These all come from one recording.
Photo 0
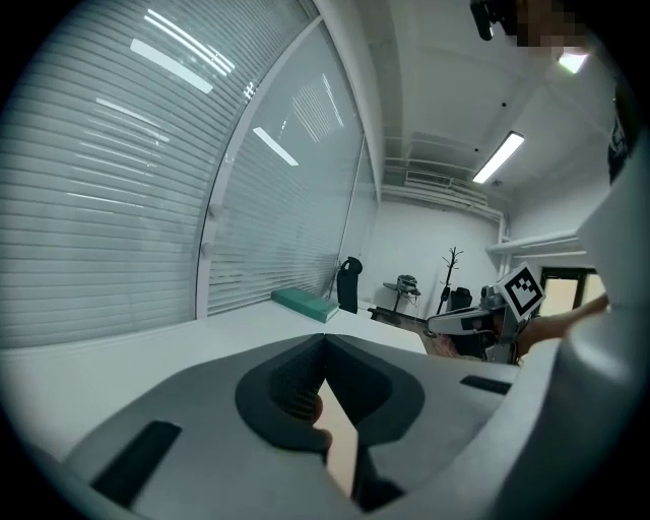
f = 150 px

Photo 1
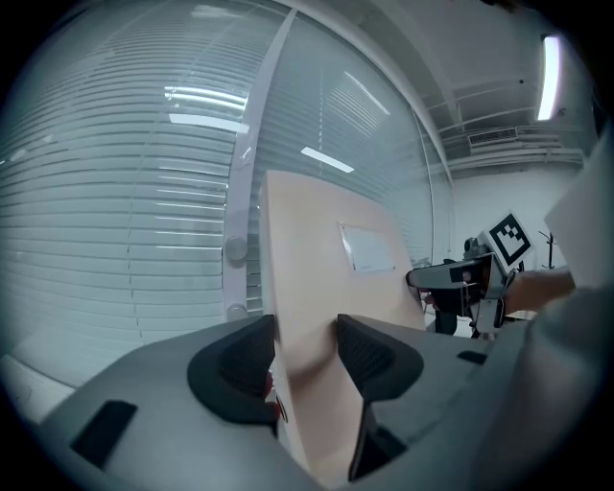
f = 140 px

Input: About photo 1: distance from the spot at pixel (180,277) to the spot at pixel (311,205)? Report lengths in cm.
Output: 21.1 centimeters
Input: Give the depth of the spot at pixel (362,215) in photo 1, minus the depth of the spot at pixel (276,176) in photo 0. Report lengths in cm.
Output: -34.2 centimeters
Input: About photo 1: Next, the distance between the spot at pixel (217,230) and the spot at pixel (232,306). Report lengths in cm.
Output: 11.5 centimeters
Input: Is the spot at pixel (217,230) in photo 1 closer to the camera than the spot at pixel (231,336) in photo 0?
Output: Yes
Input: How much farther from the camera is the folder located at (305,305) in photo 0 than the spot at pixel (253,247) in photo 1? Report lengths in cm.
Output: 31.1 centimeters
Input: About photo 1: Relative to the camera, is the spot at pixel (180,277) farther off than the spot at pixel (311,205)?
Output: Yes
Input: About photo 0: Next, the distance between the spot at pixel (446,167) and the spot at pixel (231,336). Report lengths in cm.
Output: 392.6 centimeters
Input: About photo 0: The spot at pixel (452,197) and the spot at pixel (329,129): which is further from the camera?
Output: The spot at pixel (452,197)
